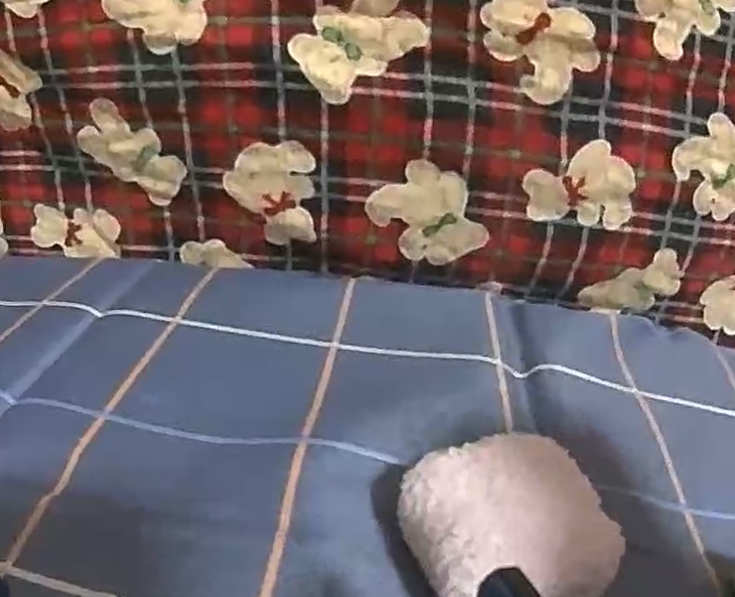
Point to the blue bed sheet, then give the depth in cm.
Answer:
[79, 483], 20.2 cm

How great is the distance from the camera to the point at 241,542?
188mm

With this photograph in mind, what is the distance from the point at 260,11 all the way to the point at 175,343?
0.629 feet

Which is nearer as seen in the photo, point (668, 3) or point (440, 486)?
point (440, 486)

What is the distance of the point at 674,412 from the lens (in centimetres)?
30.9

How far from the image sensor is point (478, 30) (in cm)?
31.5

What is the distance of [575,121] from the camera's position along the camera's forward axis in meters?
0.339

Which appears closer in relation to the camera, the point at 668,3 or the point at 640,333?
the point at 668,3

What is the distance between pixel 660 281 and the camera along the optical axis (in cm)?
39.2

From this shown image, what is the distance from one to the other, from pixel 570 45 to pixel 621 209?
0.108 metres

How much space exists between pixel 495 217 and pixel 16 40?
31.8cm

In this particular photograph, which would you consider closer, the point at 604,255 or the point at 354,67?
the point at 354,67

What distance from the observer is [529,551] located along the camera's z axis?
16.7cm

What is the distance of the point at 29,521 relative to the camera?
0.180 metres

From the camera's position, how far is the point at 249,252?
15.92 inches

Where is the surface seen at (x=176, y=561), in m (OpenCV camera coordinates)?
(-0.061, 0.085, 0.177)

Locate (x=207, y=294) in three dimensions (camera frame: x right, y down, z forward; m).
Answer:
(-0.096, -0.003, 0.358)

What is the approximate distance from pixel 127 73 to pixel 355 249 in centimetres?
18.0

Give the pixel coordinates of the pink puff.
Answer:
(512, 522)
